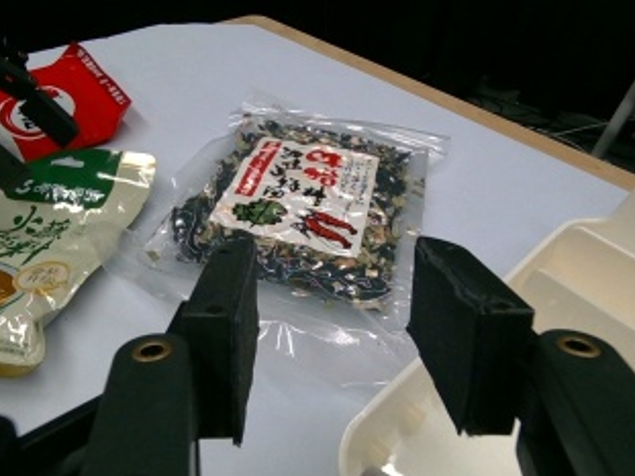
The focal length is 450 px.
Using depth, how far is the spot at pixel x=162, y=166 from the dark packet at pixel x=295, y=205? Give it in centimetres. Format: JSON
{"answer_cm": 12.6}
Which is the more distant of the spot at pixel x=137, y=105 and the spot at pixel x=403, y=270? Format: JSON
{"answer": "spot at pixel x=137, y=105"}
Looking at this photo, is the dark packet at pixel x=295, y=205 or the spot at pixel x=11, y=340 farther from where the picture was taken? Format: JSON
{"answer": "dark packet at pixel x=295, y=205"}
